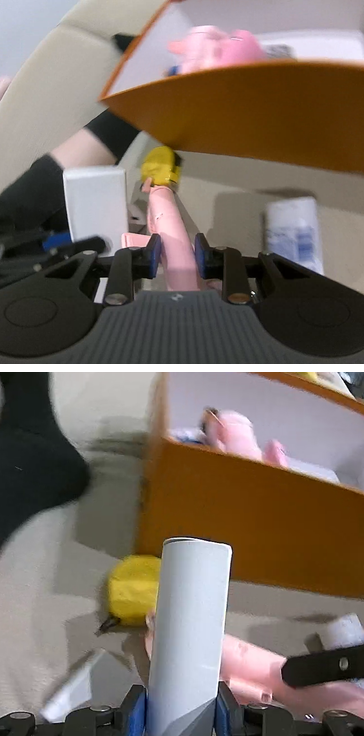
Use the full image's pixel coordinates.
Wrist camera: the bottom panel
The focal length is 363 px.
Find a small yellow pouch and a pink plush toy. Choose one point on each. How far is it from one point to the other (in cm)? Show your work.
Small yellow pouch: at (132, 589), depth: about 26.9 cm
Pink plush toy: at (238, 431), depth: about 30.0 cm
Difference in the image plane: about 17.1 cm
Depth difference = 30.0 - 26.9 = 3.1 cm
Total distance = sqrt(difference in the image plane^2 + depth difference^2) = sqrt(17.1^2 + 3.1^2) = 17.4 cm
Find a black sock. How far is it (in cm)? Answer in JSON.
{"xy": [23, 445], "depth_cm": 31.5}
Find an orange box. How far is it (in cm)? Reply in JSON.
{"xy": [276, 528], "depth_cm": 27.7}
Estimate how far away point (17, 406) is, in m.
0.322
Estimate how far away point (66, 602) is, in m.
0.283
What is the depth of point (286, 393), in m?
0.368
